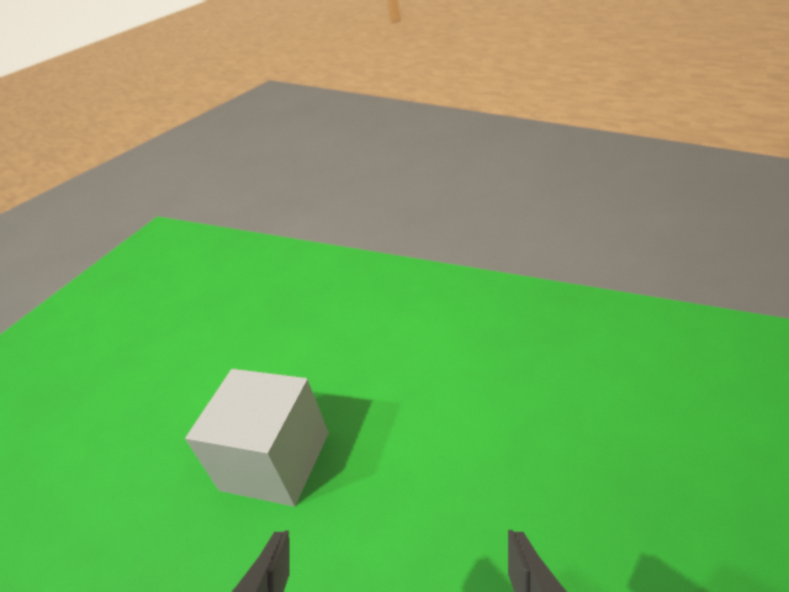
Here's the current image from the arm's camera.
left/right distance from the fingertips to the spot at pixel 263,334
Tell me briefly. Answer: Around 7.9 cm left.
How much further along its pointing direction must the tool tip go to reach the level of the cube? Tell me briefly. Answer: About 8.1 cm.
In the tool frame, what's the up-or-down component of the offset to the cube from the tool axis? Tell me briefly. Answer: Roughly 0.5 cm up.
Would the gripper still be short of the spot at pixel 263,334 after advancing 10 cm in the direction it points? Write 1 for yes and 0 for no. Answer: 1
